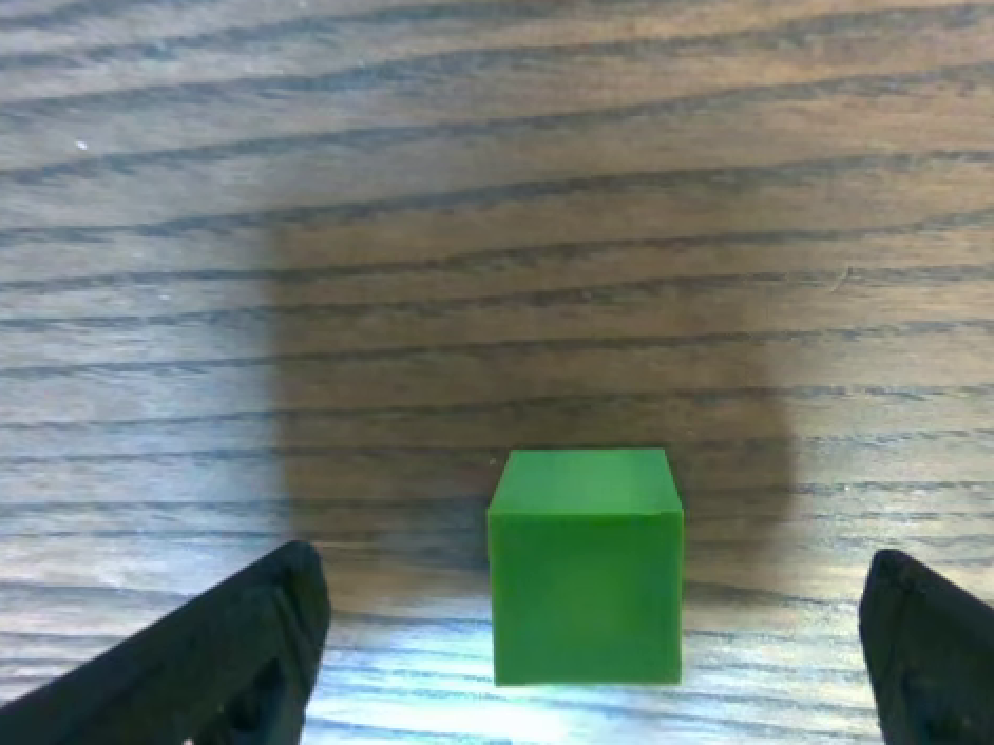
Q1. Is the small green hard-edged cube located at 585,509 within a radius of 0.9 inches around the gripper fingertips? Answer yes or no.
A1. yes

